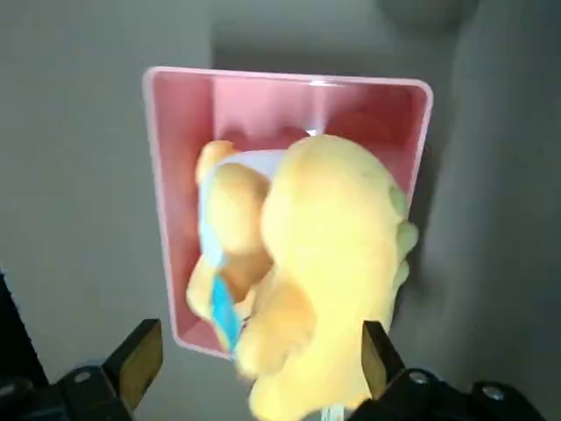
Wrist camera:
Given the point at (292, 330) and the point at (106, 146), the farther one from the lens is the point at (106, 146).
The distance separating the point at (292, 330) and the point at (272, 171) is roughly 145 mm.
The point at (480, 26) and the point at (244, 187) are 254 mm apart.
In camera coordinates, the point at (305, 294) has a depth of 252 mm.
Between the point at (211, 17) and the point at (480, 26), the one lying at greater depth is the point at (211, 17).
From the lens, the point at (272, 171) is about 319 mm away.
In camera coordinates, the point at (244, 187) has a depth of 285 mm.
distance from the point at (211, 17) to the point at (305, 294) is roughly 308 mm
